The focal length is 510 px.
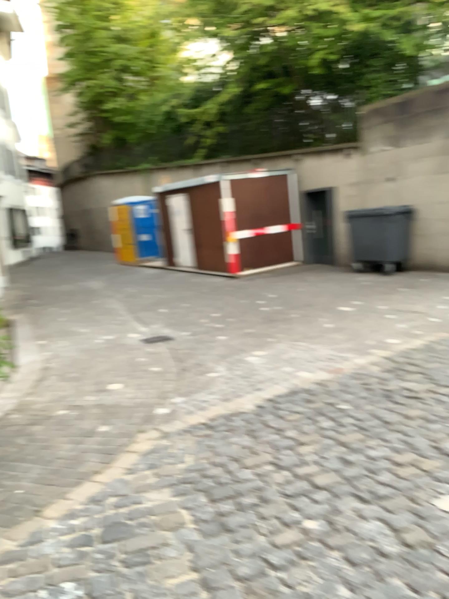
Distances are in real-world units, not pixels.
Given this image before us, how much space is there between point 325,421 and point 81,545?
75.3 inches

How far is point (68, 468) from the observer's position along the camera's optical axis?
10.8 ft

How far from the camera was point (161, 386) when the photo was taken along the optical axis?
479 cm

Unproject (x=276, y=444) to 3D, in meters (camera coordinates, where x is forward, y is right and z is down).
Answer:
(3.41, 0.34, 0.99)

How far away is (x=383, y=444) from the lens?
322 centimetres

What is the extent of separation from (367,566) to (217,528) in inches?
29.3

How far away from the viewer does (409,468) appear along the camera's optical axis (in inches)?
114

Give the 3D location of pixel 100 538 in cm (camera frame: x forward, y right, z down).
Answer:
(251, -62, 119)

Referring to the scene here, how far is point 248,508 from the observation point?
8.79 feet

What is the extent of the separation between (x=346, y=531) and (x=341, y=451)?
0.83 m

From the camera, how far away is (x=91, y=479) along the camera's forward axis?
3.11 meters

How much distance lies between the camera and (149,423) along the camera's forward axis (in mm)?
3945

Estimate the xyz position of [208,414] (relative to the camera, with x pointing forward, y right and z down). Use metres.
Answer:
(4.06, -0.14, 0.94)

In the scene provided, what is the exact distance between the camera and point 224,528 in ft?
8.26

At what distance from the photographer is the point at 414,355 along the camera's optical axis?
497 cm

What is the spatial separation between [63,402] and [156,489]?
6.13 ft
